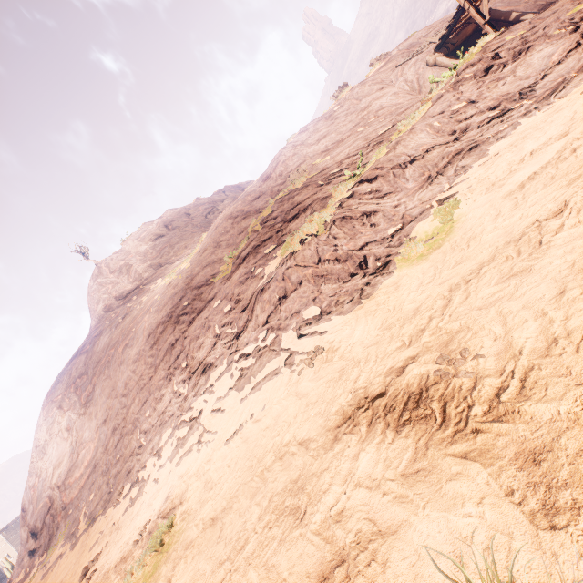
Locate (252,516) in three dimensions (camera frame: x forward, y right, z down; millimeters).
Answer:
(3014, -400, 2321)

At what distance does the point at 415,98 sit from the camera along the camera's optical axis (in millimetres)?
13586

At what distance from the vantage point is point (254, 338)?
779cm

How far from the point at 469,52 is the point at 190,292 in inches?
554

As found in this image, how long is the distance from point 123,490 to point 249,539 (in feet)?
34.9

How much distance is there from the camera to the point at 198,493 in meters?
5.12

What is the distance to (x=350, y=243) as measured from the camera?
6957 millimetres

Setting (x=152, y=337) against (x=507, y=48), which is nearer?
(x=507, y=48)

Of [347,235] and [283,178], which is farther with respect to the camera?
[283,178]

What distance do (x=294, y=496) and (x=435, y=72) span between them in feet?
58.5

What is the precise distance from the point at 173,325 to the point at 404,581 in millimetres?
13993

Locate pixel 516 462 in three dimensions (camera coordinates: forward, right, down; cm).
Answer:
(138, 106, 81)

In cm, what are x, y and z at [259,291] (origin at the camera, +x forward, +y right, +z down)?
(854, -95, 1)

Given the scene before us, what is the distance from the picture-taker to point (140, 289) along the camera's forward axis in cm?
2756

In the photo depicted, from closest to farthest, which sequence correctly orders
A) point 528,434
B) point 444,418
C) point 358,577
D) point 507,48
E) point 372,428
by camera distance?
point 528,434 < point 358,577 < point 444,418 < point 372,428 < point 507,48

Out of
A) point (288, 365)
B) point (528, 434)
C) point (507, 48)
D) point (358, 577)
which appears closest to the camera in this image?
point (528, 434)

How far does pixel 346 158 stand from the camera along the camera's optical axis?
38.9ft

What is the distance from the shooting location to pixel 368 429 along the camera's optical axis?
260 cm

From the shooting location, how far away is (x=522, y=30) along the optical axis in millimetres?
7840

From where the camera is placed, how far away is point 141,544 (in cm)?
561

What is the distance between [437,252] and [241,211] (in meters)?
13.0

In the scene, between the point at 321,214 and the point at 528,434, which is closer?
the point at 528,434

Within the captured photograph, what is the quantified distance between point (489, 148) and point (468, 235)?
3072 millimetres
